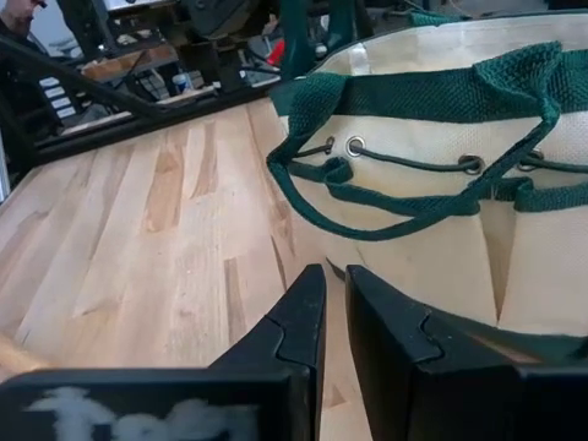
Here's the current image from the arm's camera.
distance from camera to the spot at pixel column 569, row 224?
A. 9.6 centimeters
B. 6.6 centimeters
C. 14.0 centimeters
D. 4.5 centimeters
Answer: C. 14.0 centimeters
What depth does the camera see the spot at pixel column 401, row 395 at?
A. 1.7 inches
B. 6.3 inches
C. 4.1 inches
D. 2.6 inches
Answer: D. 2.6 inches
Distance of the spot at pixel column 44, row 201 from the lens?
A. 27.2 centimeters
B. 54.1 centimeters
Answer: B. 54.1 centimeters
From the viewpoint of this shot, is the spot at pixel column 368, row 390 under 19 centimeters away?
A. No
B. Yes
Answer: B. Yes
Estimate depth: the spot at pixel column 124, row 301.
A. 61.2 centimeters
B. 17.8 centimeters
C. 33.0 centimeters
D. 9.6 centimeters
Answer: C. 33.0 centimeters
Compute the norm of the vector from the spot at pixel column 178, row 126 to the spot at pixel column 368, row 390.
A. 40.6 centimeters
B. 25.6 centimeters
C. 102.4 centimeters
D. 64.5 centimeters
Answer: D. 64.5 centimeters
